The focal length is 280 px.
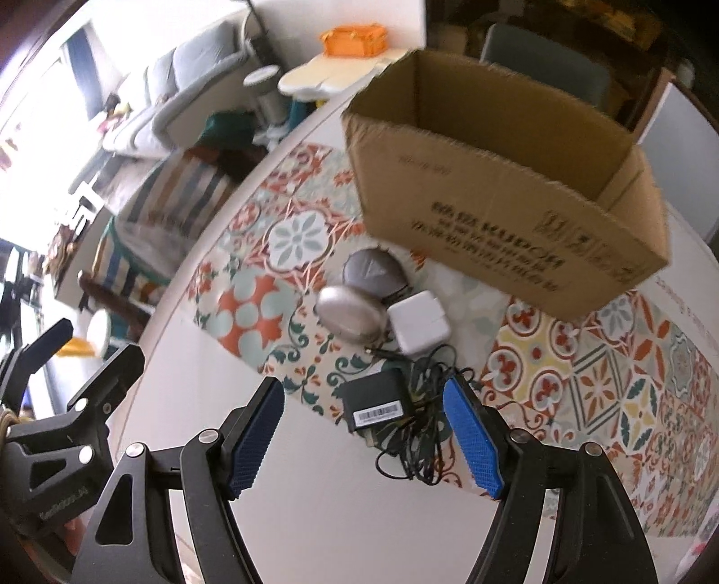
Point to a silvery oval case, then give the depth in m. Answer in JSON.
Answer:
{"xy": [351, 315], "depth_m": 0.213}

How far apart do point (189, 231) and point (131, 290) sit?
0.440 feet

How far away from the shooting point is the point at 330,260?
0.275 m

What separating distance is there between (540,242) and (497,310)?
9.8cm

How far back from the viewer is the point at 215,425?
23.5 cm

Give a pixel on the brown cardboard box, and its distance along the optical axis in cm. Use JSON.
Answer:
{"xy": [508, 202], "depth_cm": 14.0}

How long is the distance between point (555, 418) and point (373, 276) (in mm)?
217

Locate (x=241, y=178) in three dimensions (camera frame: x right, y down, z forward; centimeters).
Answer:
(-20.1, -21.7, 38.9)

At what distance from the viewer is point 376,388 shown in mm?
202

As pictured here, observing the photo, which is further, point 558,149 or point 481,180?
point 558,149

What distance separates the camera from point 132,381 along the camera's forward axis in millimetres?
96

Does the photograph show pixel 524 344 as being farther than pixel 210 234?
No

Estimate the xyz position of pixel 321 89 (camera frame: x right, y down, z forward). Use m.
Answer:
(-0.165, -0.865, 0.829)

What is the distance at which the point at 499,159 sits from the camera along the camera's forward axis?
0.383 ft

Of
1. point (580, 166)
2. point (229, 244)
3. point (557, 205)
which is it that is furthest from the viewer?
point (229, 244)

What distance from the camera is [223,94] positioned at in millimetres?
1140

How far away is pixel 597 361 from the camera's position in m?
0.206

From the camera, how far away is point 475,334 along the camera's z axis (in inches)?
9.24

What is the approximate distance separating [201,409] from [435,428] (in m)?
0.232
